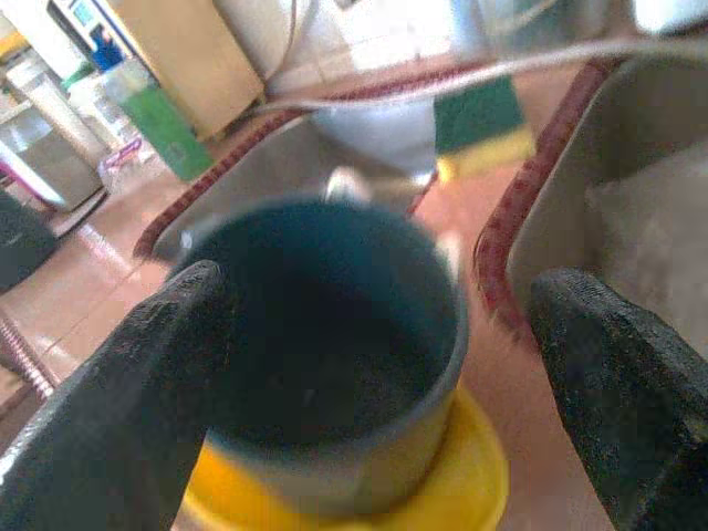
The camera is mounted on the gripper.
gripper aperture needed for the green bottle in centimeters?
=> About 5.5 centimeters.
Say the depth of the yellow bowl. In centimeters, please.
=> About 13.4 centimeters.
